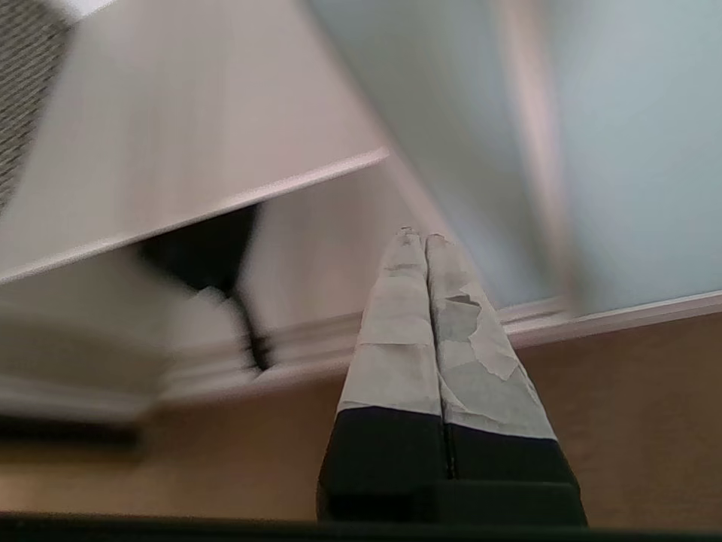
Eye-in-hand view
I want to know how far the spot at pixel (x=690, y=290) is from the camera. 72.1 centimeters
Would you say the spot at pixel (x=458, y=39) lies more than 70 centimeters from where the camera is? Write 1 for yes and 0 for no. 0
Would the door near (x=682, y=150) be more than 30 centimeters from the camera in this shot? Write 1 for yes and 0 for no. 1
